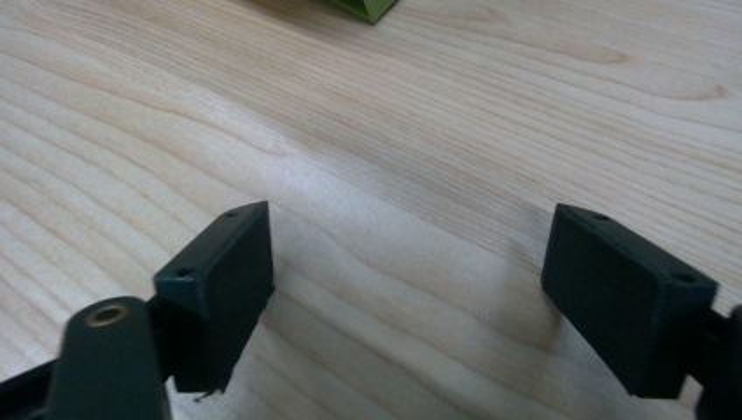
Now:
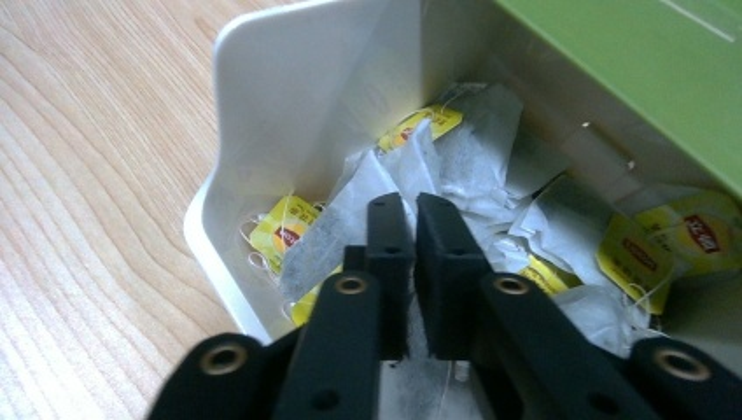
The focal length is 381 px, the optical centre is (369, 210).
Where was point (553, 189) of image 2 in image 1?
out of view
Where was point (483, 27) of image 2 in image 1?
out of view
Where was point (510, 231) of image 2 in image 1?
out of view
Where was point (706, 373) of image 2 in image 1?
on the gripper
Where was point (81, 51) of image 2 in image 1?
out of view
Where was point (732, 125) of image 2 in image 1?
out of view
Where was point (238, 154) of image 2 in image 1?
out of view
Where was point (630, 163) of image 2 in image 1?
out of view
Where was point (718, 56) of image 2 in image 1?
out of view
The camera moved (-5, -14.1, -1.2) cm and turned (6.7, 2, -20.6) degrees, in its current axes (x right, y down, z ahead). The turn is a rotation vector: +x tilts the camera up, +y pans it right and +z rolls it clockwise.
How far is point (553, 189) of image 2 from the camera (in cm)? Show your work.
Same point in image 1: out of view, so can't triangulate
Estimated depth ~ 15.2 cm
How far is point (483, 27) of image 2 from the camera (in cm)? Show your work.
Same point in image 1: out of view, so can't triangulate
Estimated depth ~ 14.9 cm
